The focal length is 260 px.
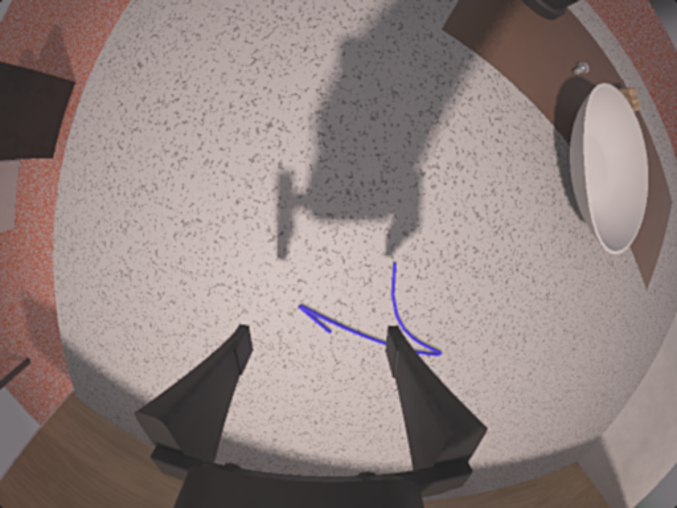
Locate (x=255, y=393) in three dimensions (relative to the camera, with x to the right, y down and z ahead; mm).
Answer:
(-87, 147, 240)

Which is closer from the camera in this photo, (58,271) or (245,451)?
(58,271)

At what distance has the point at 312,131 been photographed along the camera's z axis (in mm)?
181

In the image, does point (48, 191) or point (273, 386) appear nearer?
point (273, 386)

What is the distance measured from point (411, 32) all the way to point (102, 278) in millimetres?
380

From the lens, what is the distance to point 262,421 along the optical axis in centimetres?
25.2

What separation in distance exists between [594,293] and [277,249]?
1.379ft

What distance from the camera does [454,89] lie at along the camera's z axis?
176mm

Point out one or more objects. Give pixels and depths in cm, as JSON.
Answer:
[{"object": "bowl", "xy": [608, 168], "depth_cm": 19.2}]

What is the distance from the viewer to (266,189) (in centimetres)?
19.0

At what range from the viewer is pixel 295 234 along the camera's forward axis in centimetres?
20.0

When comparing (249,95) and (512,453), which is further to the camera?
(512,453)

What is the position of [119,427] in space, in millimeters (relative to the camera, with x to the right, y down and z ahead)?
(-368, 293, 260)

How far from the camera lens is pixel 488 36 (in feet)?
0.52

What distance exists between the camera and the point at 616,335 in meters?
0.28

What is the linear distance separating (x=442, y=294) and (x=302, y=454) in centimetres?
27.4

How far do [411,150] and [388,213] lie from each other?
0.178 feet

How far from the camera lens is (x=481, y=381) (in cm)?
25.9
